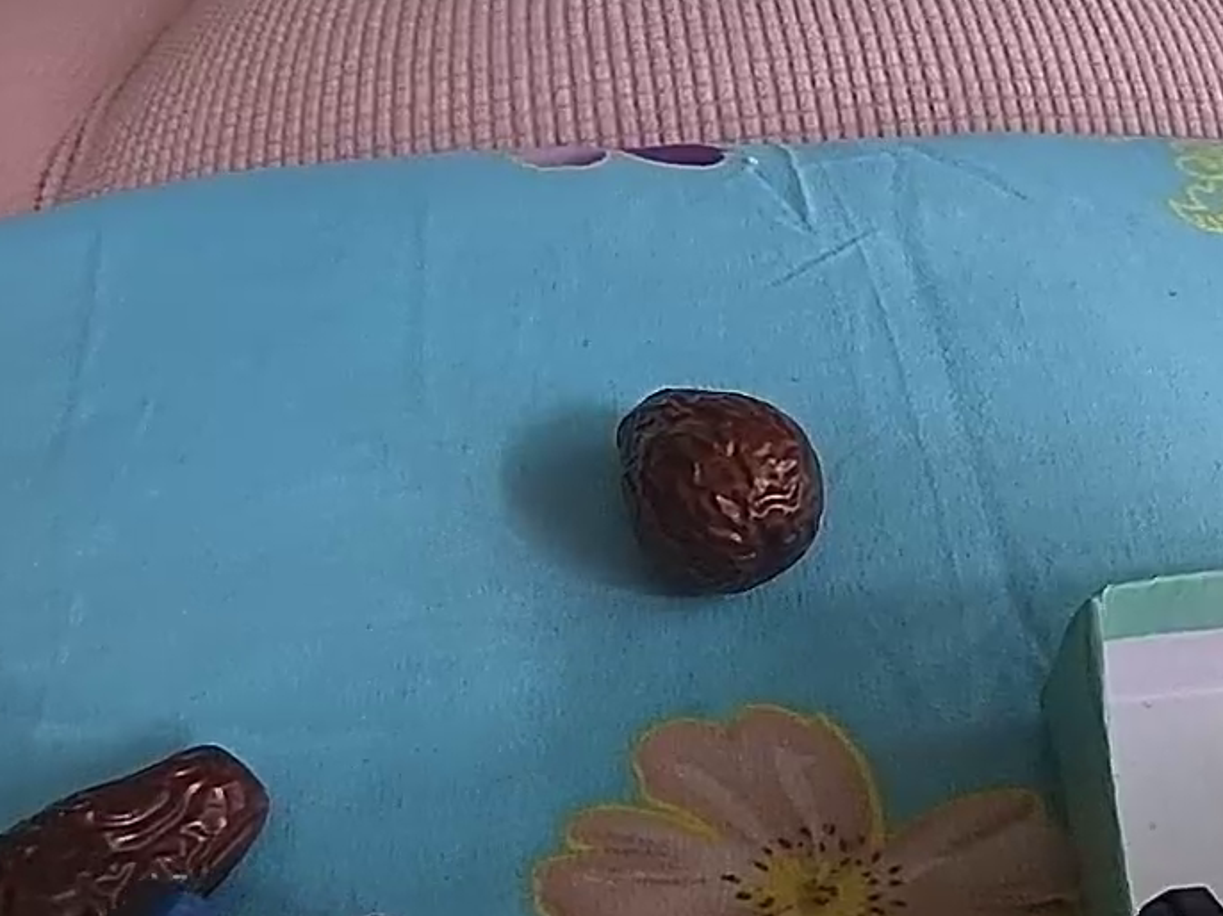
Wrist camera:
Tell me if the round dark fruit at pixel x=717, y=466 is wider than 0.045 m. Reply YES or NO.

NO

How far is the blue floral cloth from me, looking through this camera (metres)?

roughly 0.211 m

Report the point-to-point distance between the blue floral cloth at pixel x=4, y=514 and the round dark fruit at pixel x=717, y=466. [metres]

roughly 0.158 m

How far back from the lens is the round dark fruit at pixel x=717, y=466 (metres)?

roughly 0.182 m

